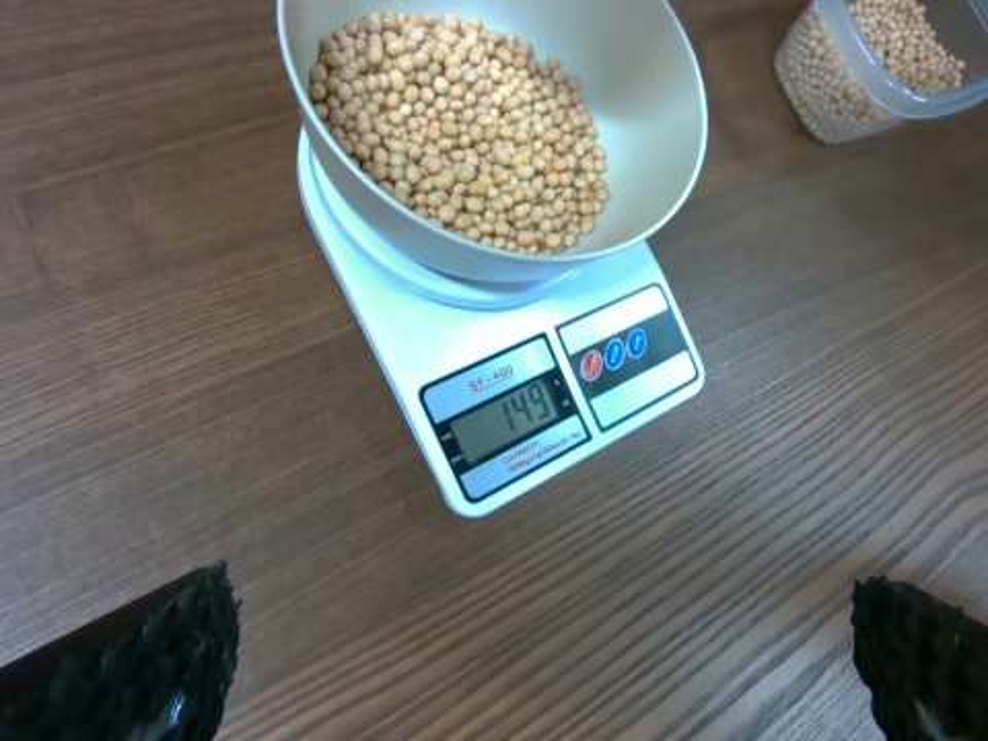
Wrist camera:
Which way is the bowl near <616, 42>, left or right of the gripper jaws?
Relative to the gripper, the bowl near <616, 42> is on the right.
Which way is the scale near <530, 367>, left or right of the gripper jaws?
Relative to the gripper, the scale near <530, 367> is on the left.
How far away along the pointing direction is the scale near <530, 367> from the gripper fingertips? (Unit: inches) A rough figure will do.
The gripper's remaining advance to be level with the scale near <530, 367> is 8 in.
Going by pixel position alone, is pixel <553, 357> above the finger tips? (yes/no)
Yes.
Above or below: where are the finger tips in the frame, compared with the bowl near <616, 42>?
In the frame, the finger tips are below the bowl near <616, 42>.
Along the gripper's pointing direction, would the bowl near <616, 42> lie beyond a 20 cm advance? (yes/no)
yes
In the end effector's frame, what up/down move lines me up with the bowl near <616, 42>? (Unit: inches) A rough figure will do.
The gripper's vertical error to the bowl near <616, 42>, expressed in its own frame, is 3 in up.
